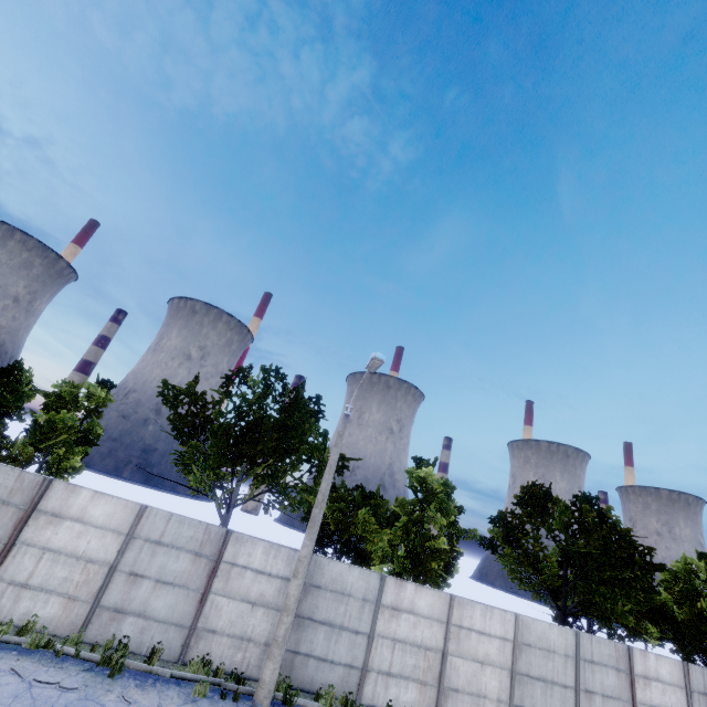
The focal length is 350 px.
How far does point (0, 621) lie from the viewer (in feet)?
32.1

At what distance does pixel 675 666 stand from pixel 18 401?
102ft

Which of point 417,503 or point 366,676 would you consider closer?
point 366,676

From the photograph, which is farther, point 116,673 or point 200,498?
point 200,498

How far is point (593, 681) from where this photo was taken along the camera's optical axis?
1403 centimetres

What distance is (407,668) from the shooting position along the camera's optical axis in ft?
40.1

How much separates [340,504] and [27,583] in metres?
11.0

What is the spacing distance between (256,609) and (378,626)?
4300mm

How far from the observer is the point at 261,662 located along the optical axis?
36.5ft

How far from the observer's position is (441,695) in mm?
12203

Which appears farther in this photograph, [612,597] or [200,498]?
[200,498]

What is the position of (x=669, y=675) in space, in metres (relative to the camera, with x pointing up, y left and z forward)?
(-13.69, -13.45, 15.02)

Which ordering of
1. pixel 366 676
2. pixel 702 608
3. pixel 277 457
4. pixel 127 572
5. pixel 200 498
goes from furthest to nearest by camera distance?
pixel 200 498, pixel 702 608, pixel 277 457, pixel 366 676, pixel 127 572

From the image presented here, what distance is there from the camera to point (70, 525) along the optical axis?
1091 centimetres

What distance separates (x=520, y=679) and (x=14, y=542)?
697 inches

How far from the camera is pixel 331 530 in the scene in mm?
18062

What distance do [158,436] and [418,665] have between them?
7722 cm

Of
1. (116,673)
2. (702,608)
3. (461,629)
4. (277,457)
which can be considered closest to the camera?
(116,673)

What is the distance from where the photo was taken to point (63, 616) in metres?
10.2

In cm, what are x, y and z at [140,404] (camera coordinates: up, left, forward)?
(-1128, 4670, 7762)

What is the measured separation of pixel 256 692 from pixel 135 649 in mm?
3842

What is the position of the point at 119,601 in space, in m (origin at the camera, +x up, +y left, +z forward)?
(-7.47, 7.04, 10.65)

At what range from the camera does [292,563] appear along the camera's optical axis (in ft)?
40.2
